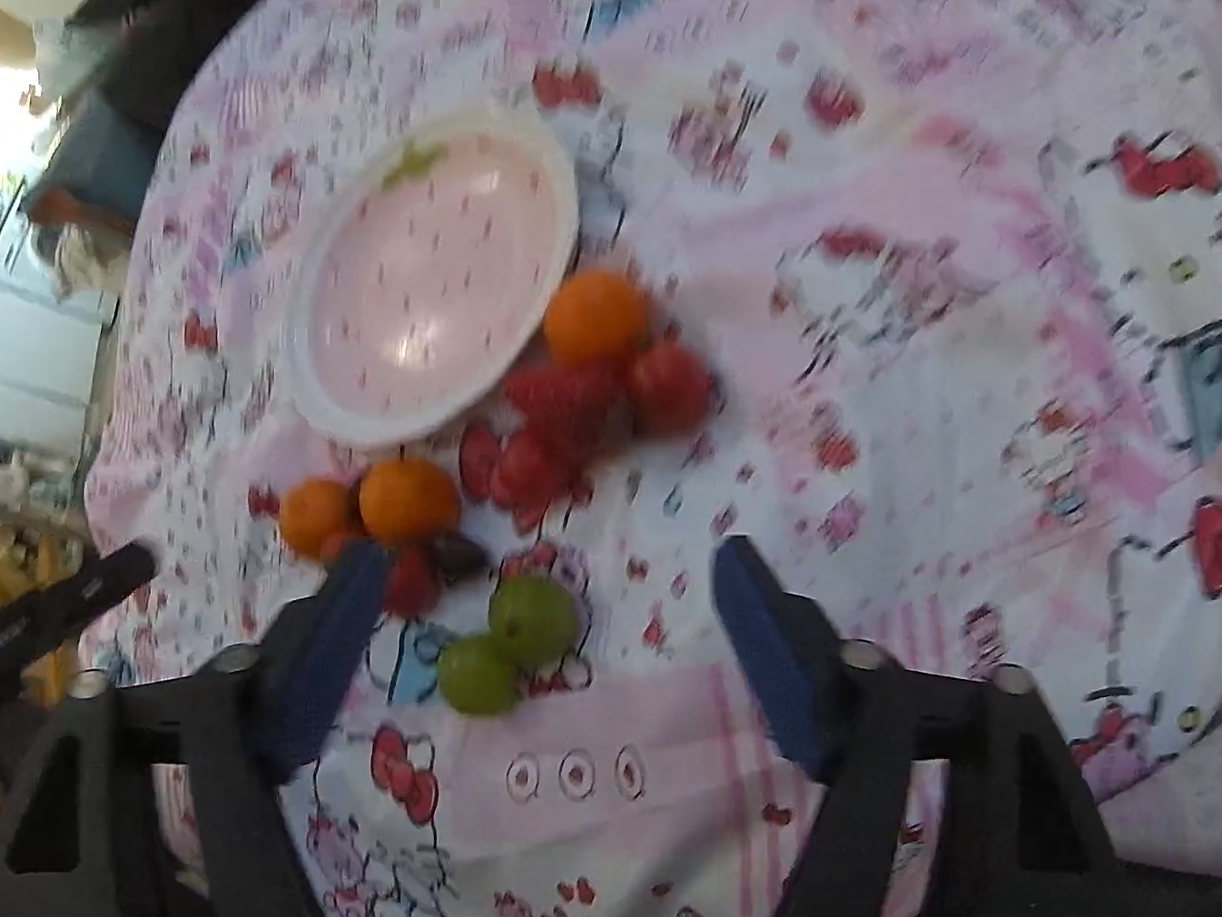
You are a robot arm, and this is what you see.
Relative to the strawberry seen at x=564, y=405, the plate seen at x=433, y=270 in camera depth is farther.
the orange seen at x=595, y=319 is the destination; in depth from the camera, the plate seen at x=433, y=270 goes closer
